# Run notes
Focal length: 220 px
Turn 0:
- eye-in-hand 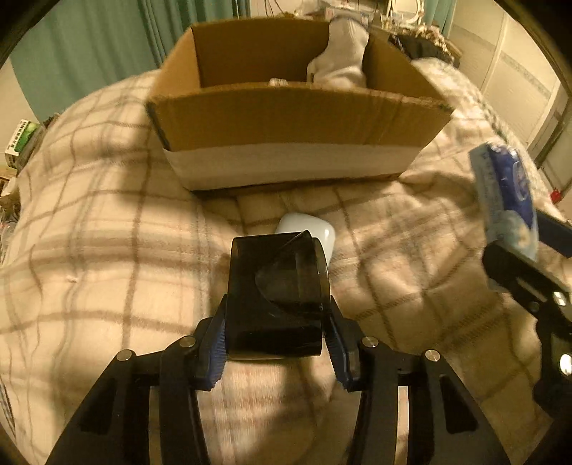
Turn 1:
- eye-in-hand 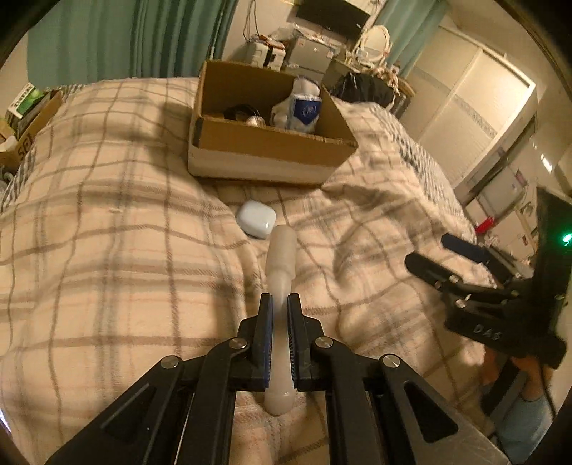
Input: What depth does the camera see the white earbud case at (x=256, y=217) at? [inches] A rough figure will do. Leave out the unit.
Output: 11
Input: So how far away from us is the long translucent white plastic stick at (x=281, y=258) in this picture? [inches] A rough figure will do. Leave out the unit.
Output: 5
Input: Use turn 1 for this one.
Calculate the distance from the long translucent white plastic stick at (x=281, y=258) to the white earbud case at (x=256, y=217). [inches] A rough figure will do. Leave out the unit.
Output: 6
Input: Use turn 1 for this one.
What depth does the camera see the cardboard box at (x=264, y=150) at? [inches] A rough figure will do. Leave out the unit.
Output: 10
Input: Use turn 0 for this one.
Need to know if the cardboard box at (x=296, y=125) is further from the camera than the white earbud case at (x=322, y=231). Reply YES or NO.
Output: NO
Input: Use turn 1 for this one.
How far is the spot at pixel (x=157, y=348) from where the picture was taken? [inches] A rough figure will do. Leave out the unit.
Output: 4
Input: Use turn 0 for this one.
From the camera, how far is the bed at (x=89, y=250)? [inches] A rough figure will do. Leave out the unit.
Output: 4
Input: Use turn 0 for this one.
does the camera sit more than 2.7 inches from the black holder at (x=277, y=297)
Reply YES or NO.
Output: YES
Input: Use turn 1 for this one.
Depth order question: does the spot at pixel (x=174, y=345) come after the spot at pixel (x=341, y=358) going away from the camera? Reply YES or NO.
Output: YES
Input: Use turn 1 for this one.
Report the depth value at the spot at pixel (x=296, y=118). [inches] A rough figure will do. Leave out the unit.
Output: 12
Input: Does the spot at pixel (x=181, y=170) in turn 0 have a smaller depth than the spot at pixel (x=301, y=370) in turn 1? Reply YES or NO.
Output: NO
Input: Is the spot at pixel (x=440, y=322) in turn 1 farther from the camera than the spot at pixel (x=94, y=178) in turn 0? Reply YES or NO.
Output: YES
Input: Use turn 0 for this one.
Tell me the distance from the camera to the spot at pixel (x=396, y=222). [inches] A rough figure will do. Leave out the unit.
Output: 7
